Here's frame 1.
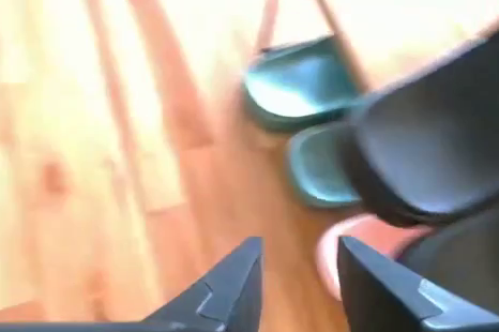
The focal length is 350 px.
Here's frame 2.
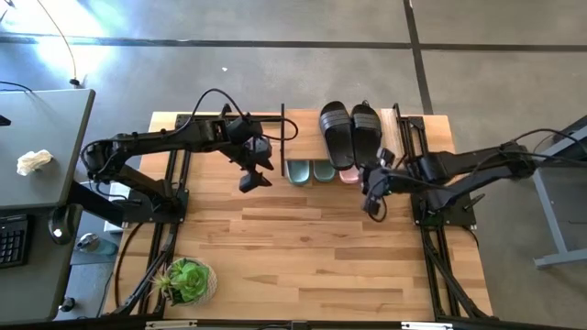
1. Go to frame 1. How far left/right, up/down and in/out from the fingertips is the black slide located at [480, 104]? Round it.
Right: 4 inches; up: 1 inch; forward: 4 inches.
